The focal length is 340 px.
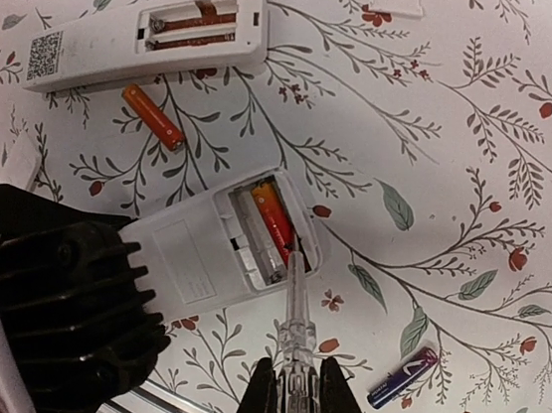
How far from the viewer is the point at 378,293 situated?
0.16 m

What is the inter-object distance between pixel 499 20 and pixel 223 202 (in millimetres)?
168

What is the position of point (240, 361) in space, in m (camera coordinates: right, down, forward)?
(-0.020, 0.085, 0.173)

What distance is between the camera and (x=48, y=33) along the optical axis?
14.8 centimetres

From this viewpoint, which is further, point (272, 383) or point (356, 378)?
point (356, 378)

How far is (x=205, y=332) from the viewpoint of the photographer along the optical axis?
17.4 cm

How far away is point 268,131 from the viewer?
0.513 ft

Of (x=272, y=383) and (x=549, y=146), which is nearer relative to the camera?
(x=272, y=383)

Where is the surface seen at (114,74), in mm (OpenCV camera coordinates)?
(-84, -67, 154)

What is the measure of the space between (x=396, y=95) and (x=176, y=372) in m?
0.19

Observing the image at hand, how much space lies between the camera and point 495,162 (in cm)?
14.0

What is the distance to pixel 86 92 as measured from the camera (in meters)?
0.17

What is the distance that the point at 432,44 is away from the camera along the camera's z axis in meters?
0.14

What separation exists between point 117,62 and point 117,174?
60 millimetres

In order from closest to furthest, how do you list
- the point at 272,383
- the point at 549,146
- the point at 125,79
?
the point at 272,383 → the point at 549,146 → the point at 125,79

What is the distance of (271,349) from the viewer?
16.9 cm

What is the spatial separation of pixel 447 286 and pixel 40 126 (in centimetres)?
25.5
